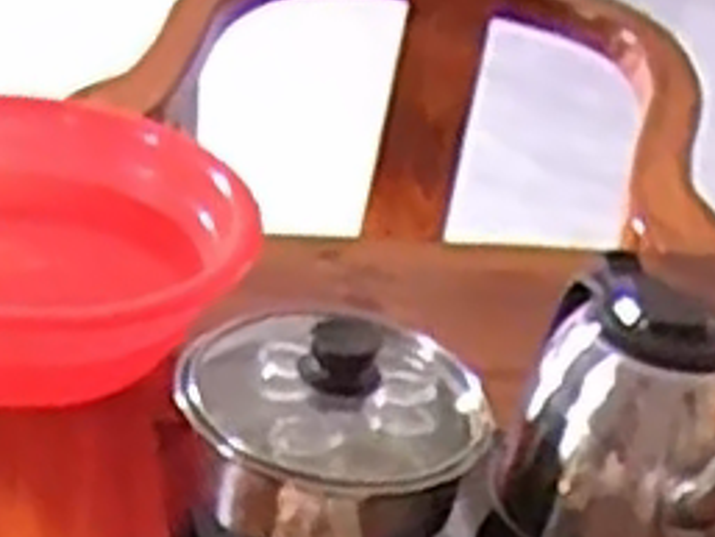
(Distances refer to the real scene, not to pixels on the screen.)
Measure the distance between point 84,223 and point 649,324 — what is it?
429 mm

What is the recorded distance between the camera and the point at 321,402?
883 millimetres

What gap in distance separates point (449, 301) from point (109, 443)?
28.4 cm

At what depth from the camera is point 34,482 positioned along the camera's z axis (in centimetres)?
98.9

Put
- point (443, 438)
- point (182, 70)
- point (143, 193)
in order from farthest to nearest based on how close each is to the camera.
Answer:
point (182, 70) > point (143, 193) > point (443, 438)

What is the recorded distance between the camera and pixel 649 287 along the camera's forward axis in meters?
0.912

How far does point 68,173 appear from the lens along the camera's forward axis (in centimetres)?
112.9

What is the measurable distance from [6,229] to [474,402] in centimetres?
42.0

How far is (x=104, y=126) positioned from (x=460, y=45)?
80.5 centimetres

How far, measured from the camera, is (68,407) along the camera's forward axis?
97.3 cm

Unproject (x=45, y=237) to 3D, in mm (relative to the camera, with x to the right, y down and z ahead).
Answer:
(-223, -22, 1151)

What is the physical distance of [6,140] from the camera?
1.118m

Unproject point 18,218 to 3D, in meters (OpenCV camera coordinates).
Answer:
(-0.241, -0.036, 1.141)

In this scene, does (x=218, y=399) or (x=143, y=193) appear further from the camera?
(x=143, y=193)

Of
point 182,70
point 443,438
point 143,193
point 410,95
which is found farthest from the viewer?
point 410,95

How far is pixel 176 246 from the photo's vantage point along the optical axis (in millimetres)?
1141

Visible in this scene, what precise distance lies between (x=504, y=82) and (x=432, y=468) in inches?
79.37

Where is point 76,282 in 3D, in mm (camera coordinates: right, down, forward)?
(-202, 10, 1162)

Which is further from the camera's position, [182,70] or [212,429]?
[182,70]

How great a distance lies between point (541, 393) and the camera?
3.031 feet

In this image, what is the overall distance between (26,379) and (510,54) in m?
1.912

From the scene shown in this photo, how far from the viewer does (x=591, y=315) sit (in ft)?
3.022

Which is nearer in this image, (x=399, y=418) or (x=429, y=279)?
(x=399, y=418)
